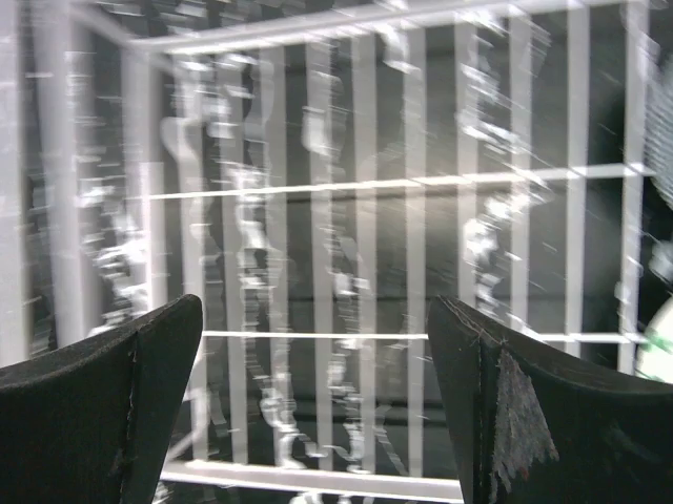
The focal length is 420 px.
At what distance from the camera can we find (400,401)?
0.275 m

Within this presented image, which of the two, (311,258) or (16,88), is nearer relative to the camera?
(311,258)

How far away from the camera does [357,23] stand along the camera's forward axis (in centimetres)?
21.6

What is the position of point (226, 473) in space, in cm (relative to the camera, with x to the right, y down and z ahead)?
(-6.6, 13.0, 24.5)

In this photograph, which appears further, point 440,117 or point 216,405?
point 216,405

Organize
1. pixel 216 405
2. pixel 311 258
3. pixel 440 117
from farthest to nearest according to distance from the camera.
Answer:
pixel 216 405
pixel 311 258
pixel 440 117

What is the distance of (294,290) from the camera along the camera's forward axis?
285mm

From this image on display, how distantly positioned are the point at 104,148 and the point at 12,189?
9.2 centimetres

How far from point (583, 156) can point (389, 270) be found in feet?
0.440

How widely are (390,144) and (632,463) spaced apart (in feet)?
0.764

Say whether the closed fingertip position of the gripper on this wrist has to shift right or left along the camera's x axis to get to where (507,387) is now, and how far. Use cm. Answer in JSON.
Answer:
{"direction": "right", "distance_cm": 4.4}

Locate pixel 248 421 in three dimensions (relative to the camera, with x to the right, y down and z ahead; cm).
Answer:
(-6.4, 12.0, 29.8)

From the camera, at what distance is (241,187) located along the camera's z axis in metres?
0.288

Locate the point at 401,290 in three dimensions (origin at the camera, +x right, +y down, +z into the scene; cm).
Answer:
(4.2, 2.2, 27.0)

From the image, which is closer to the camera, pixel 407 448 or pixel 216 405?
pixel 407 448

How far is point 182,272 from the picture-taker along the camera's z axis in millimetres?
301

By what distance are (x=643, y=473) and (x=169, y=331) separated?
109 mm

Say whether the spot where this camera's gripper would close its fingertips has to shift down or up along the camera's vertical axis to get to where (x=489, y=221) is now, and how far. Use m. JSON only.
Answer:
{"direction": "up", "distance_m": 0.038}

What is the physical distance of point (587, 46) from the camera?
23.9cm

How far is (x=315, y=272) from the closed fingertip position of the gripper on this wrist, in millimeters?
132

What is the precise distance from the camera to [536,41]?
0.802ft

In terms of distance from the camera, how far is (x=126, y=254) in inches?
12.20

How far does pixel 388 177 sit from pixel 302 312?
107 mm

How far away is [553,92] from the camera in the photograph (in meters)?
0.244

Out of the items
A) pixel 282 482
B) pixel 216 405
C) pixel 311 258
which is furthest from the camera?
pixel 216 405

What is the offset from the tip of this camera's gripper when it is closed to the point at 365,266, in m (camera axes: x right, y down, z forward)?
(0.027, -0.010, 0.125)
